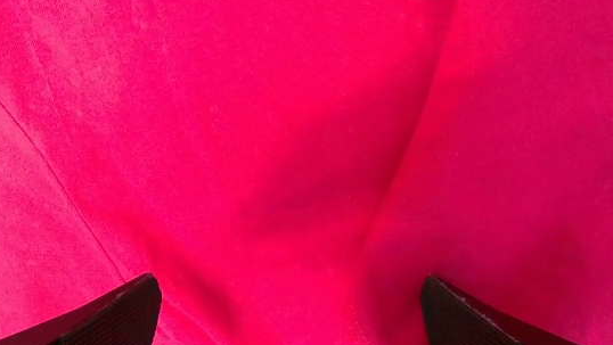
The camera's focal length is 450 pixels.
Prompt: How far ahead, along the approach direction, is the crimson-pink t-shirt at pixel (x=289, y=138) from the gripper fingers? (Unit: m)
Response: 0.041

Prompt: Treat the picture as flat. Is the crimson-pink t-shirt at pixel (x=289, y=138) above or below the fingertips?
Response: above

